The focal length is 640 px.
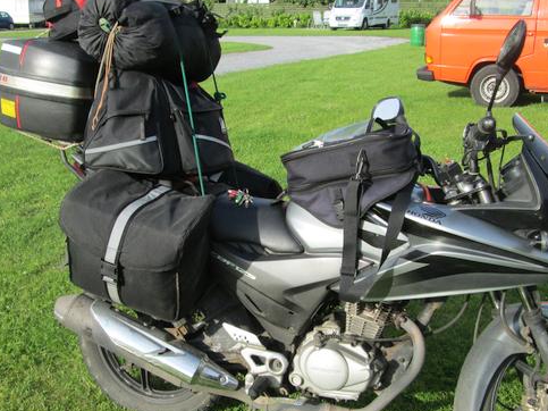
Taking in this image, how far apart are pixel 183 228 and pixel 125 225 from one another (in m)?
0.24

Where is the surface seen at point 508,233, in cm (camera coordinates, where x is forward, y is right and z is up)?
(228, 82, -10)

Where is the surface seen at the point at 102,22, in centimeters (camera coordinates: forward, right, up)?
(263, -70, 75)

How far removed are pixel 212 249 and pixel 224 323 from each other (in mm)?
349

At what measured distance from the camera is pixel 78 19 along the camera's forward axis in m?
2.88

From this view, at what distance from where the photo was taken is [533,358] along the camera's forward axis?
8.43ft

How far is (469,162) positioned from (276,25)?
4374 cm

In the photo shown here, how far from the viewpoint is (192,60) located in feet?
9.50

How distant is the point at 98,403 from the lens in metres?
3.04

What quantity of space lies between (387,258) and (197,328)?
0.93 m

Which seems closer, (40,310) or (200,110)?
(200,110)

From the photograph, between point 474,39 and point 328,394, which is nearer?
point 328,394

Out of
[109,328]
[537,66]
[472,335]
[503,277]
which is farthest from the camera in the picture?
[537,66]

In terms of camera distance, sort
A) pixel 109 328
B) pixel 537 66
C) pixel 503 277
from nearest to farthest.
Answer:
pixel 503 277
pixel 109 328
pixel 537 66

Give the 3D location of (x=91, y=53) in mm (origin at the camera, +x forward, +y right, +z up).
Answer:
(2719, -771, 638)

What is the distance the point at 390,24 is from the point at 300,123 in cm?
3332

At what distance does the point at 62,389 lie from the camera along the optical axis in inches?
123

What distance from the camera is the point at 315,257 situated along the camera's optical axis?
8.08 ft

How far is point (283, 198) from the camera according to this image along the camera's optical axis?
2789mm

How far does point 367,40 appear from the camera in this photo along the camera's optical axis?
1114 inches

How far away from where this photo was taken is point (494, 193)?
239 centimetres

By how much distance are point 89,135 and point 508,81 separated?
9385 millimetres

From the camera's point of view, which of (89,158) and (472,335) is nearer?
(89,158)
